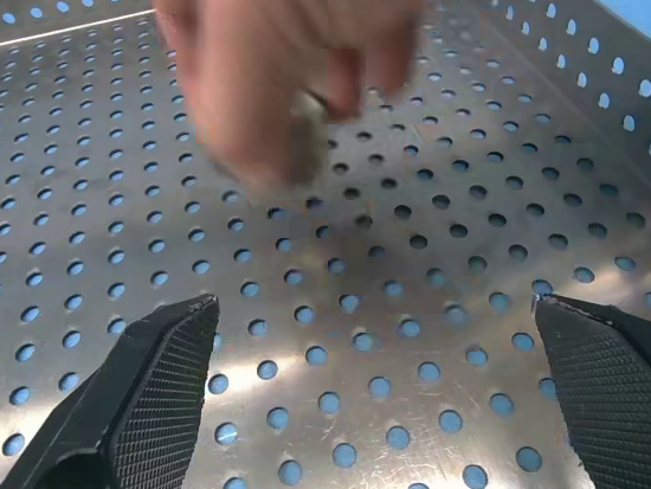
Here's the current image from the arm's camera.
(1) how far is the spot at pixel <459, 380> from the spot at pixel <310, 258> in real life
Tell me briefly.
Solution: Best guess: 0.068 m.
(2) how far is the spot at pixel <527, 359> from the spot at pixel <474, 342> in real life
Tell me briefly.
Solution: Best guess: 0.017 m.
(3) how far is the spot at pixel <462, 401> from the spot at pixel <629, 488> in real life
Tell me briefly.
Solution: Best guess: 0.070 m.
(4) How much distance separates the camera from the spot at pixel <462, 401>? Tell me briefly.
Solution: Around 0.139 m.
(5) How far back from the lens is the spot at pixel <527, 359>? Tell me briefly.
Solution: About 0.146 m.
